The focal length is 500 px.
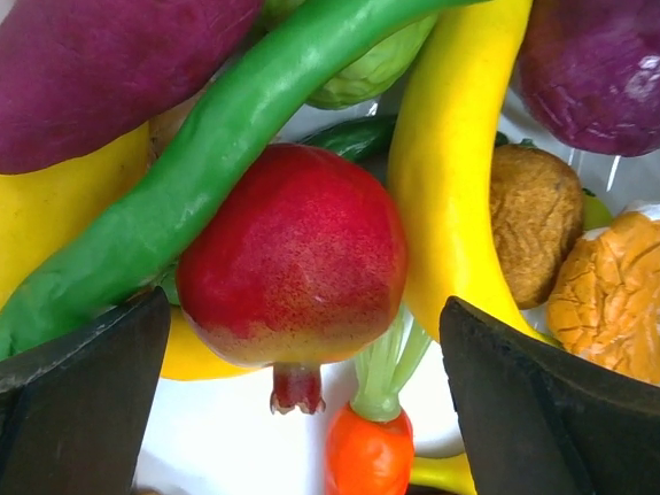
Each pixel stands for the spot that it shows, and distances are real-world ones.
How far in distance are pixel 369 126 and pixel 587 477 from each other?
14.7cm

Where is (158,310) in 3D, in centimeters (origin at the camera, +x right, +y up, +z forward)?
(-4.9, -1.8, 14.0)

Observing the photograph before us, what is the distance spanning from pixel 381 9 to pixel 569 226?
0.369 ft

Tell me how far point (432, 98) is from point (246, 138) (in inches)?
2.96

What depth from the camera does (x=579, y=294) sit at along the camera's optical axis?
17.9 centimetres

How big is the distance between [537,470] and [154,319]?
0.100m

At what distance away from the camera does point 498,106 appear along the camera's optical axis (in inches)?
6.69

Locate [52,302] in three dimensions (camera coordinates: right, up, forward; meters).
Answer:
(-0.069, -0.014, 0.119)

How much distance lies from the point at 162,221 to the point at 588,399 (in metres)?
0.095

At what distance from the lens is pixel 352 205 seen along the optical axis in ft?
0.444

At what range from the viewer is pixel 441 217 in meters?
0.163

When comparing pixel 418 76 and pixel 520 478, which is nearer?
pixel 520 478

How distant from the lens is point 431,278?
0.169 meters

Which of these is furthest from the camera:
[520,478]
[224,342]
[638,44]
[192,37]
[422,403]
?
[422,403]

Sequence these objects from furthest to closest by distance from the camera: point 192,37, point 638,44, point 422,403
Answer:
point 422,403
point 638,44
point 192,37

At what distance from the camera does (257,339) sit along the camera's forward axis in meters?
0.133

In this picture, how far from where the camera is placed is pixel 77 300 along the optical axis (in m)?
0.120

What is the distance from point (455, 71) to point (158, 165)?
0.333 feet

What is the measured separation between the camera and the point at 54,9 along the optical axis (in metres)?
0.105

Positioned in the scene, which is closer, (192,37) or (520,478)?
(520,478)

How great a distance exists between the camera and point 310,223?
12.8cm

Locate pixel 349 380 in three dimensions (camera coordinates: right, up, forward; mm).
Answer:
(9, -64, 241)

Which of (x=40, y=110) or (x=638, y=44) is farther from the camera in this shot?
(x=638, y=44)
